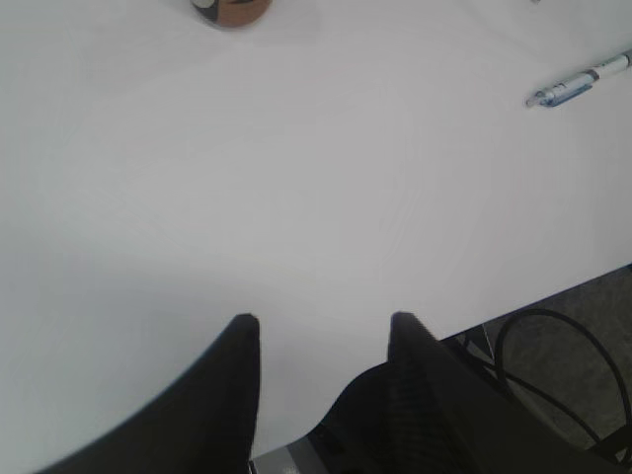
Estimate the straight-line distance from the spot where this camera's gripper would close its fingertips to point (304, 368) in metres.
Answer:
0.205

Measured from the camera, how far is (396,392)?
11.0 centimetres

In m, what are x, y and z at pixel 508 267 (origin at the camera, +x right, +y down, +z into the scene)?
(0.139, 0.034, 0.354)

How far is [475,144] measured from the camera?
356 mm

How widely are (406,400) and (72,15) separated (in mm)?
309

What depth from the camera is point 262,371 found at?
0.309 meters

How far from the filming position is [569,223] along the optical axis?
368mm

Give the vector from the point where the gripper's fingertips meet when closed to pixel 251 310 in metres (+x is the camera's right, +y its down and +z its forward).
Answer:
(-0.044, 0.026, 0.190)

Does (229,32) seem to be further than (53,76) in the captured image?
Yes

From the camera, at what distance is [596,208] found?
37.5cm

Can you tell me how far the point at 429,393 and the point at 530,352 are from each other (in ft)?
3.736

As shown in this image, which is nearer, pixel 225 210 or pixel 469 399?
pixel 469 399

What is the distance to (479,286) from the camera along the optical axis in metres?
0.348

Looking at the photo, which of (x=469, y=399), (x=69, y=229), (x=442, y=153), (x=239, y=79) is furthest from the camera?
(x=442, y=153)

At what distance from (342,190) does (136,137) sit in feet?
0.444

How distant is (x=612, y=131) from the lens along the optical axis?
38.3 centimetres

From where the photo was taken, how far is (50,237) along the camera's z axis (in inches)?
11.31

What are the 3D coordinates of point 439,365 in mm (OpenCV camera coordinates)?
(23, 27, 91)

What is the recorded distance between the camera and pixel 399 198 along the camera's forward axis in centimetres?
33.9

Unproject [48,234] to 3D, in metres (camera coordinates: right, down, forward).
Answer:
(-0.157, 0.008, 0.287)

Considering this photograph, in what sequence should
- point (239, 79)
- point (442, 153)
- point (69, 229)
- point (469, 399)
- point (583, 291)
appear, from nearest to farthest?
point (469, 399) < point (69, 229) < point (239, 79) < point (442, 153) < point (583, 291)

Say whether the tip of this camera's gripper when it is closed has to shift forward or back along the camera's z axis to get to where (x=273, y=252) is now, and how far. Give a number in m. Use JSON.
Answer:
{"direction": "forward", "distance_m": 0.196}

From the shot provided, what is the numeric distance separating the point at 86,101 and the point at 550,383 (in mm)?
1130

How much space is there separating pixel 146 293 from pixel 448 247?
8.05 inches

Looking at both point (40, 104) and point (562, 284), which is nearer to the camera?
point (40, 104)

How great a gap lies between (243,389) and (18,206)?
0.814 ft

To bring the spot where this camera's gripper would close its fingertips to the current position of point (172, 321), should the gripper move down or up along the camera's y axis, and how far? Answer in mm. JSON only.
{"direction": "down", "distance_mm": 30}
